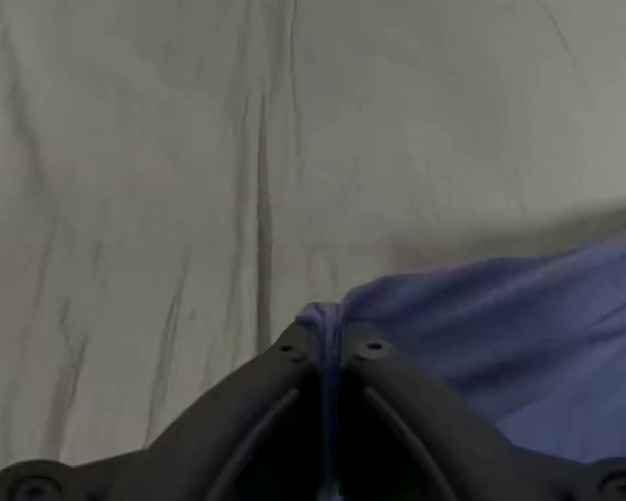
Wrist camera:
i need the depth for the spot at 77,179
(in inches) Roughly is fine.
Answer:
9 in
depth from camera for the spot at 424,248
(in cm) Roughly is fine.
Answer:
23 cm
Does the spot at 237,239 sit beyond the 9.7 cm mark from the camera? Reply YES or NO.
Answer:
YES
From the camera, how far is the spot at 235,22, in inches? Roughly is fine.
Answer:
11 in
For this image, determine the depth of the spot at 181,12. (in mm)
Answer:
287 mm
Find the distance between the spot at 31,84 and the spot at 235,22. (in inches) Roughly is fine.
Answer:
7 in
